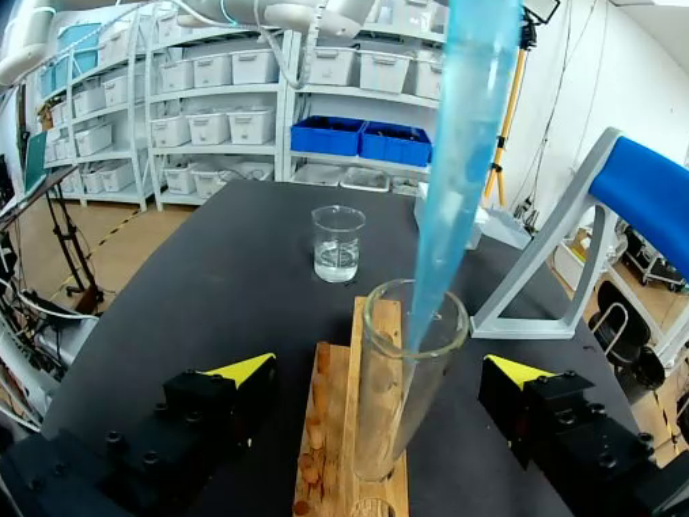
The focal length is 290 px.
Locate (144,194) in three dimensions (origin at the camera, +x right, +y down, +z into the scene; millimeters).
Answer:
(-1800, -553, 2052)

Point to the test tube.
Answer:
(398, 398)

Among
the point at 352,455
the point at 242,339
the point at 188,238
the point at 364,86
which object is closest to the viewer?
the point at 352,455

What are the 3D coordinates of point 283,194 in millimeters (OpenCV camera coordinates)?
(-132, -135, 594)

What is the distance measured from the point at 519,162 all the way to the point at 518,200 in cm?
37.0

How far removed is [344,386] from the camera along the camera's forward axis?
0.23m

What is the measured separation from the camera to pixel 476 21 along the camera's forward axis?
2.05 inches

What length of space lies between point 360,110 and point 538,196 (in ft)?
5.85

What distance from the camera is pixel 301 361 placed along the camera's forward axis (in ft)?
0.90

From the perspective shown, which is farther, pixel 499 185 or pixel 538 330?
pixel 499 185

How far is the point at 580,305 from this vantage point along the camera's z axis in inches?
10.40

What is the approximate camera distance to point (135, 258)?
1.55 metres

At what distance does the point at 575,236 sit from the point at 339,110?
7.076 feet

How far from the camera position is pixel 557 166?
1.97m

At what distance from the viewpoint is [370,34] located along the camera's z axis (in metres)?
1.42

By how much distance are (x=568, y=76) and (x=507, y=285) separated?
102.53 inches

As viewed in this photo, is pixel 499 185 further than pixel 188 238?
Yes

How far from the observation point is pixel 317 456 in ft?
0.58
